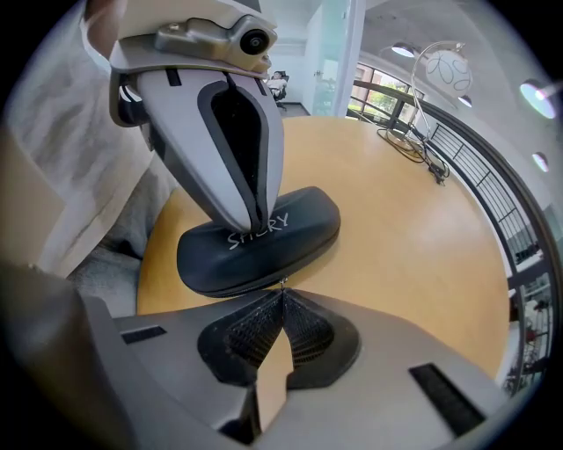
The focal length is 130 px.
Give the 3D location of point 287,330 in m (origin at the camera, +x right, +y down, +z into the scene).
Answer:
(0.002, 0.068, 0.071)

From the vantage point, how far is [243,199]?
8.1 cm

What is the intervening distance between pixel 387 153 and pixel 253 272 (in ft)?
1.389

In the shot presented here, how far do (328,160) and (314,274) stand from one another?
0.722 ft

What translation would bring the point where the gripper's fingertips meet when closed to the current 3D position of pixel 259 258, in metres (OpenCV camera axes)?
(-0.010, -0.029, -0.017)

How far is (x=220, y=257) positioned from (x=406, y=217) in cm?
25.9

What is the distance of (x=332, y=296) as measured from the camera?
12.0 cm

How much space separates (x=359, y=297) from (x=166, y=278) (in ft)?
0.743

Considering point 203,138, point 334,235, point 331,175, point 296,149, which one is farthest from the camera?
point 296,149

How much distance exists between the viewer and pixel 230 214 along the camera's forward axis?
78 millimetres

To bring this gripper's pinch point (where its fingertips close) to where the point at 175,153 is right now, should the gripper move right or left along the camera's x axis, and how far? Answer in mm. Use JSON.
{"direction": "left", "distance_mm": 46}

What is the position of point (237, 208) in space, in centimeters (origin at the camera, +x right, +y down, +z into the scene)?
(-2.8, -1.0, 8.0)

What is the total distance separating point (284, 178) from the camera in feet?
0.699

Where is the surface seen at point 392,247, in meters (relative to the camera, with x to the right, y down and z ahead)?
(0.144, 0.030, 0.145)

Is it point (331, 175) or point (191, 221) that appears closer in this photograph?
point (191, 221)

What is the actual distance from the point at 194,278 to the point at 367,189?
0.852 ft

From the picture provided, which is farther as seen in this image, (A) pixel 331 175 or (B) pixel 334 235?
(A) pixel 331 175

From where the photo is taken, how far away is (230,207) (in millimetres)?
76

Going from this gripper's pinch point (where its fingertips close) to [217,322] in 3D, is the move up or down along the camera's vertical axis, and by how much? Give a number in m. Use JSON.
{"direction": "up", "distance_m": 0.017}

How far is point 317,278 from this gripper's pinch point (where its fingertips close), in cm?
4.9

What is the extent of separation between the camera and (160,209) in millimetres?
185

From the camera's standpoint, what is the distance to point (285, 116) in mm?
2498

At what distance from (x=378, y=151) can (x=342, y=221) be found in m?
0.279

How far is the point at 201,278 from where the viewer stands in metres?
0.087

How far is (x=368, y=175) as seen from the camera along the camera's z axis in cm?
22.1

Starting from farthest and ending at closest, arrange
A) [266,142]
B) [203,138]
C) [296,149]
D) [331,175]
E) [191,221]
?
[296,149] > [331,175] > [191,221] > [266,142] > [203,138]
